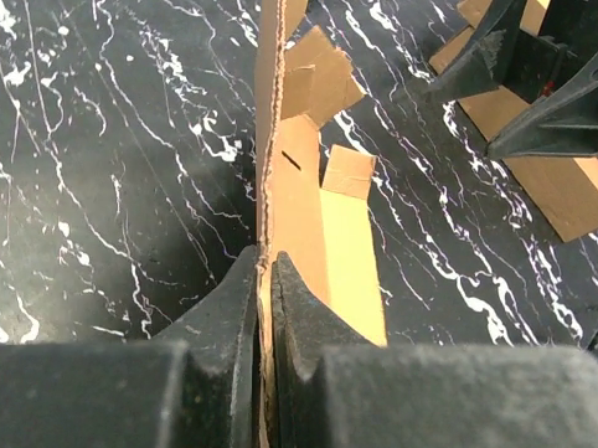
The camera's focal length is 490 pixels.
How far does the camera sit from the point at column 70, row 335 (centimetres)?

The point at column 70, row 335 sits 26.2 cm from the camera.

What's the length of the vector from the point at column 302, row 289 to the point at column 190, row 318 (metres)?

A straight line from the point at column 302, row 289 to the point at column 190, row 318 would be 0.027 m long.

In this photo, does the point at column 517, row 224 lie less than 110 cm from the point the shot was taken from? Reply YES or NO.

YES

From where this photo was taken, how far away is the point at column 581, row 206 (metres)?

The z-distance from the camera to the point at column 581, row 206 is 0.535 m.

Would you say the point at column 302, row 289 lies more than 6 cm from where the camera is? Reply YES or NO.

YES

